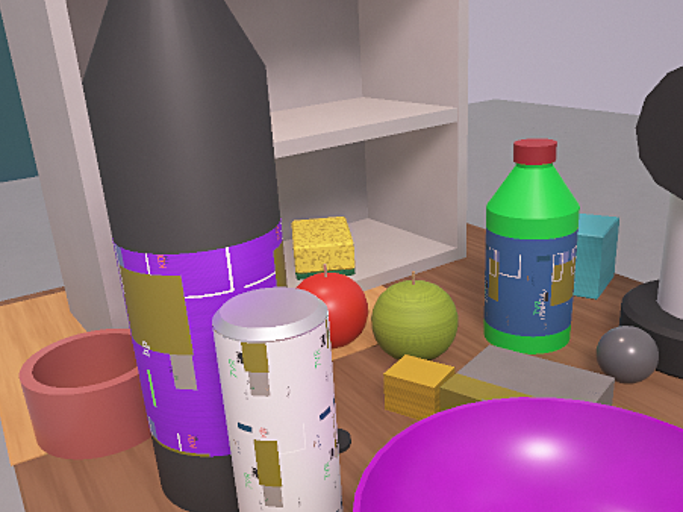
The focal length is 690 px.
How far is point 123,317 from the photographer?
1.726ft

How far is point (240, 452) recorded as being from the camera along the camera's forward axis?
31.7 centimetres

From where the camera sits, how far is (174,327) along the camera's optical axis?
0.338 metres

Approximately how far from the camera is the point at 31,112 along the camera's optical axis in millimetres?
568

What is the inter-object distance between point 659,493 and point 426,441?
0.387 ft

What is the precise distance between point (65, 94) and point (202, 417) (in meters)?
0.248

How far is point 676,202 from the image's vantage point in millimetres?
483

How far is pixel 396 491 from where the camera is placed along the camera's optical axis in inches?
13.55

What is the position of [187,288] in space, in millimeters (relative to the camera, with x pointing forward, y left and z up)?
(330, 74, -16)

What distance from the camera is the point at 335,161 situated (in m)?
0.792

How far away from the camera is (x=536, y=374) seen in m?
0.447

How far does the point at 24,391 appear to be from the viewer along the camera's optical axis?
431mm

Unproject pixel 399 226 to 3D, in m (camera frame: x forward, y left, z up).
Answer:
(0.793, -0.065, 0.033)

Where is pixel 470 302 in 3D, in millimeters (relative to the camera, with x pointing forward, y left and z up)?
(626, -116, -42)
